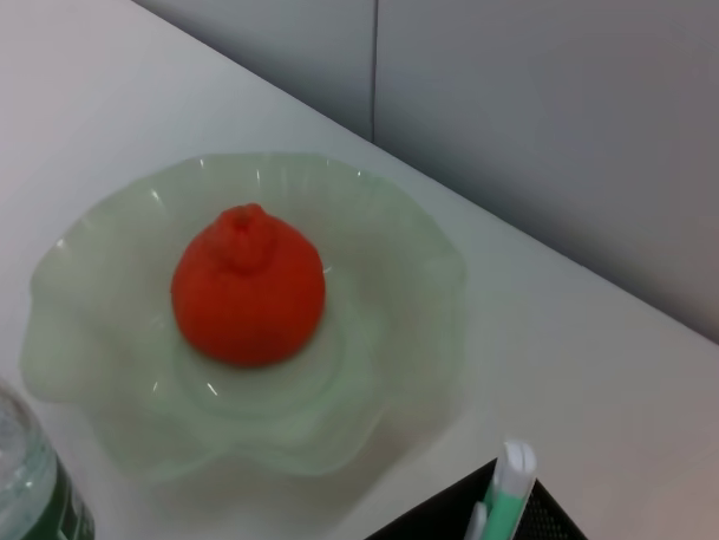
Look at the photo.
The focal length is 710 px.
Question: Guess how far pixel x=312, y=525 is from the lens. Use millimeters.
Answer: 328 mm

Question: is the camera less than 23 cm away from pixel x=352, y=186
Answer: no

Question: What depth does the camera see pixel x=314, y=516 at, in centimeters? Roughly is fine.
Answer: 33 cm

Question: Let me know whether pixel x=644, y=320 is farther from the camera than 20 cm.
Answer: yes

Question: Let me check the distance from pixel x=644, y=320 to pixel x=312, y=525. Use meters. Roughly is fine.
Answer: 0.22 m

